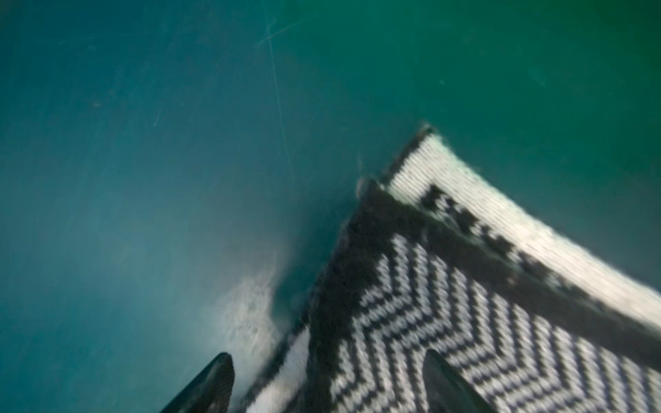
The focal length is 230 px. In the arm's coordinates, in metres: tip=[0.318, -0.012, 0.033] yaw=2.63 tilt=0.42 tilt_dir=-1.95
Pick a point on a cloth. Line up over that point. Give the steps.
Cloth: at (448, 274)
Where the gripper would land: (329, 321)
Error right in the picture ≈ 0.057 m
Error up in the picture ≈ 0.025 m
Picture right, in the arm's axes = (cos(yaw), sin(yaw)) = (cos(2.63), sin(2.63)) = (-0.872, 0.490)
Picture up, in the arm's axes = (-sin(yaw), cos(yaw)) = (-0.490, -0.872)
Move = error right × picture right + error up × picture up = 0.057 × (-0.872, 0.490) + 0.025 × (-0.490, -0.872) = (-0.062, 0.006) m
New position = tip + move = (0.318, -0.012) + (-0.062, 0.006) = (0.256, -0.006) m
Length of the move = √((-0.062)² + 0.006²) = 0.062 m
Lined up to begin with (within 0.02 m)? 0.062 ≥ 0.02, so no
